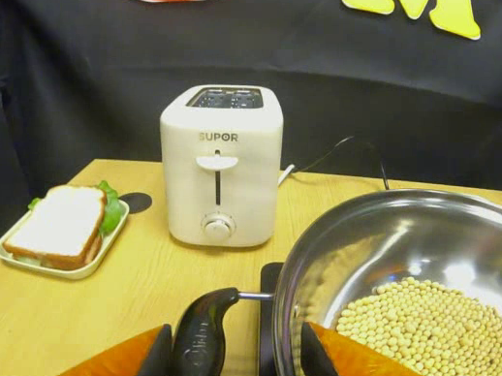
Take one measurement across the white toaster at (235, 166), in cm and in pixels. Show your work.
True size: about 10.9 cm
Opposite edges: (163, 166), (279, 166)
Apparent size = 279 - 163 = 116 px
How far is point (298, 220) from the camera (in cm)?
38.6
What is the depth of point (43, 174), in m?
0.584
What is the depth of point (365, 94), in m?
0.517
